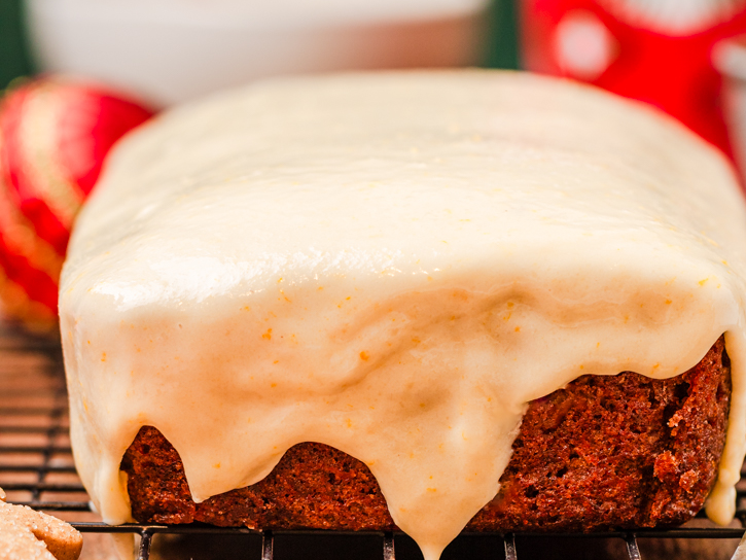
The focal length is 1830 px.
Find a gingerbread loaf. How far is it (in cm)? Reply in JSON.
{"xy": [416, 313], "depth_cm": 31.0}
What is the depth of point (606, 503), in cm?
32.7
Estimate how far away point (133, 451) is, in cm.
32.2
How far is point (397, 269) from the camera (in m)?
0.308
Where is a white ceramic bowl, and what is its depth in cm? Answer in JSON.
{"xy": [257, 10], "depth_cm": 48.4}
